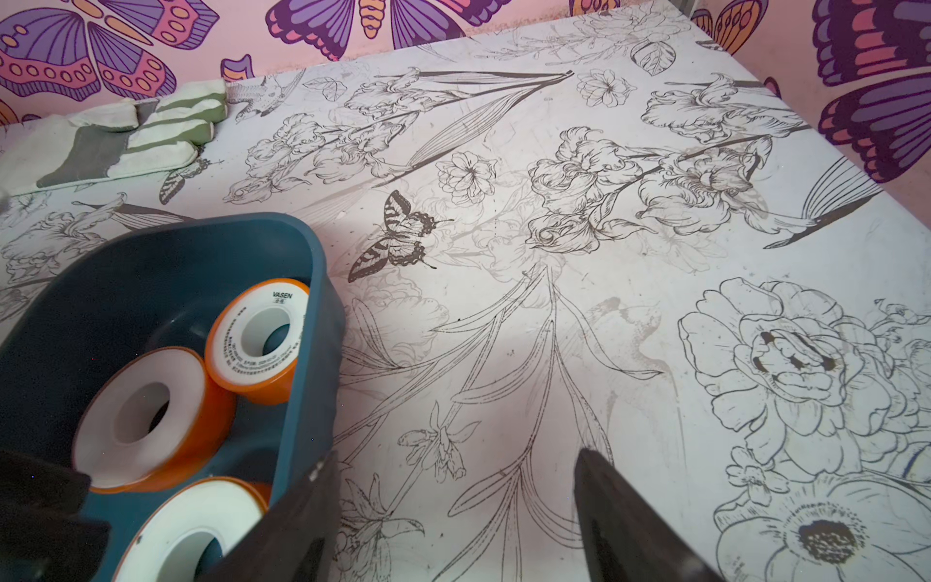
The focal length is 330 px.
Do we move right or left to line up with the labelled roll at (x=257, y=374)? -> left
How far forward is the labelled roll at (x=257, y=374), measured from the fingertips along where the gripper points? -> 0.081 m
